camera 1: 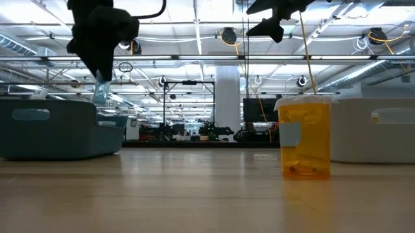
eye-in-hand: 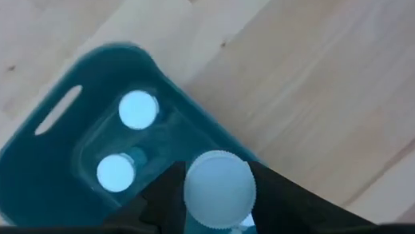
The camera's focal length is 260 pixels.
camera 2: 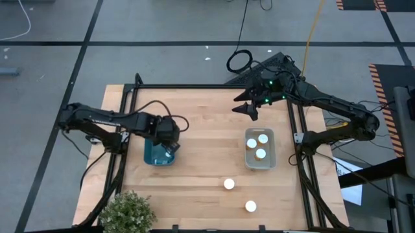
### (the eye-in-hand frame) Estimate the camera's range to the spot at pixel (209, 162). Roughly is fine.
About 0.09 meters.

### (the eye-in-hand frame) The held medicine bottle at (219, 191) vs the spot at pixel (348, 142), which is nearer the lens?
The held medicine bottle at (219, 191).

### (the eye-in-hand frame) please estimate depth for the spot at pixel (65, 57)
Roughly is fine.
About 0.23 meters.

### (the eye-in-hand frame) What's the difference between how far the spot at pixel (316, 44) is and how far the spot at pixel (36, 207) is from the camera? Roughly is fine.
About 0.07 meters.

